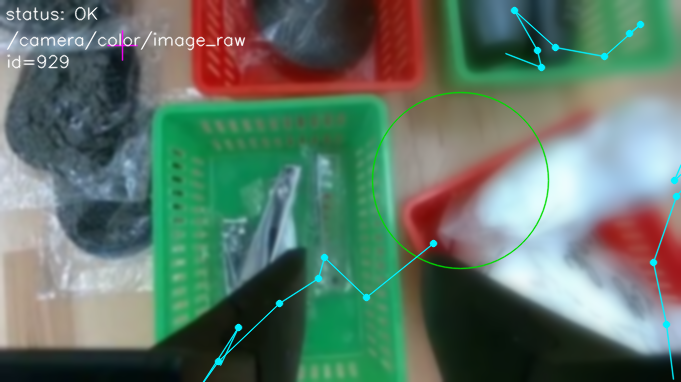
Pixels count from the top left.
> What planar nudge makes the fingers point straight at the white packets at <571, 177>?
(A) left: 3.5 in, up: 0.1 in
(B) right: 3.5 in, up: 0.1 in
B
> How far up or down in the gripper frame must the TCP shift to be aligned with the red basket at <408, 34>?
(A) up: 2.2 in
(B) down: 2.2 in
A
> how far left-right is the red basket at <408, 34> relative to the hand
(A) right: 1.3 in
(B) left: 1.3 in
A
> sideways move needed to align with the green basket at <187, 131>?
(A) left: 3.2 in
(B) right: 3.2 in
A
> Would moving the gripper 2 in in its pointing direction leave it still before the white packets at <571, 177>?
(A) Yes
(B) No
A
